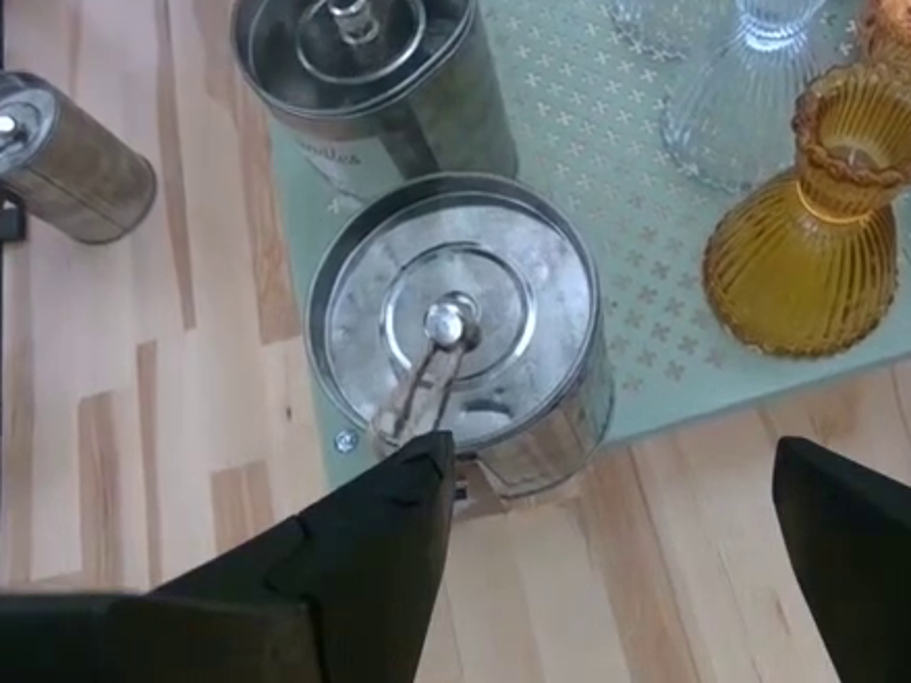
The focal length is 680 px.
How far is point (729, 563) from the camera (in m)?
0.361
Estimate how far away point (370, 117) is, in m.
0.189
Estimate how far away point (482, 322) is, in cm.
16.4
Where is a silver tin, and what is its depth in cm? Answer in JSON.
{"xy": [370, 73], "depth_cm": 19.1}
